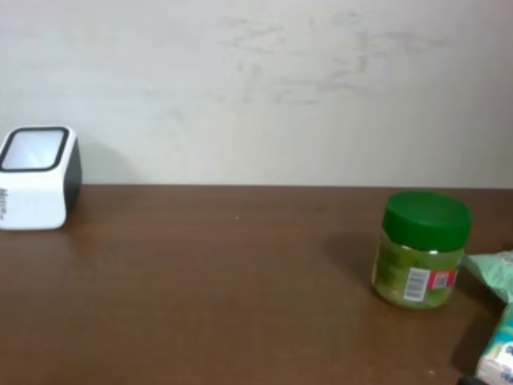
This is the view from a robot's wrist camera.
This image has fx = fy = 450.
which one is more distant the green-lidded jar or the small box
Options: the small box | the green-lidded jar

the small box

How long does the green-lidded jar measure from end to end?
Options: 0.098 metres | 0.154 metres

0.098 metres

